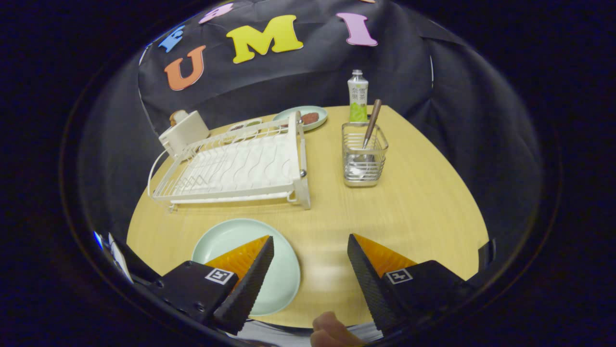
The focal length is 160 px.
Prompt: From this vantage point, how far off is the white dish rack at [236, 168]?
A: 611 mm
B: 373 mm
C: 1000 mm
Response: B

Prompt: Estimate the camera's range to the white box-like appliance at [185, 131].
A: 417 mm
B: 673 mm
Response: A

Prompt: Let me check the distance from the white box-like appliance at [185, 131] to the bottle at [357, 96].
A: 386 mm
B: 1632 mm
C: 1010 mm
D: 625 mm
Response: D

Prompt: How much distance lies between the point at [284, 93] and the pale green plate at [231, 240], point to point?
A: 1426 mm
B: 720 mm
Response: B

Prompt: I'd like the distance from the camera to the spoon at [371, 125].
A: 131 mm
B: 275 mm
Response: B

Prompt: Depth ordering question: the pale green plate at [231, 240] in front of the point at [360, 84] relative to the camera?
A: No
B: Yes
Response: B

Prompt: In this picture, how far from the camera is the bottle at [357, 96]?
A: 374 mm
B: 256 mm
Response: A

